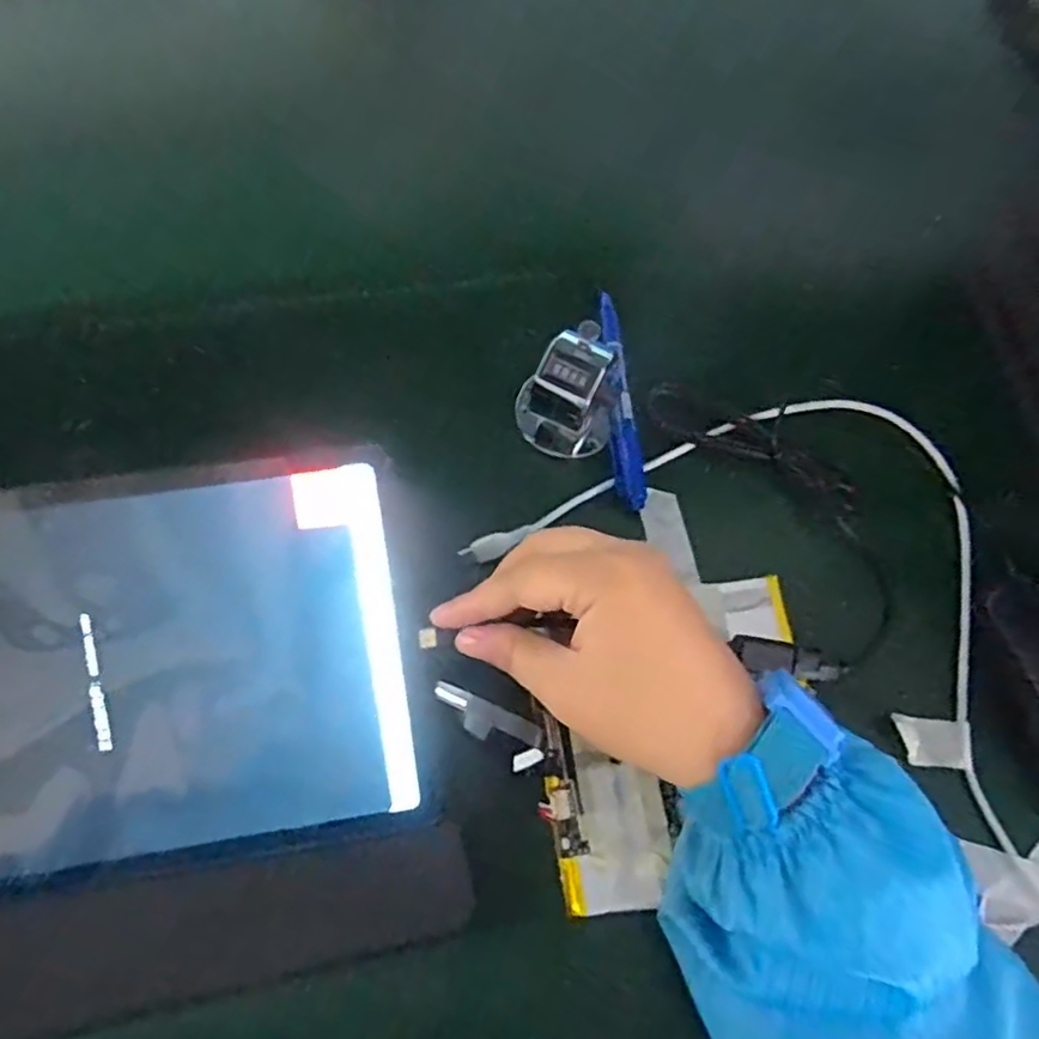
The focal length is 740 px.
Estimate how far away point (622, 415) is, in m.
0.38
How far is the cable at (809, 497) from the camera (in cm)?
35.7
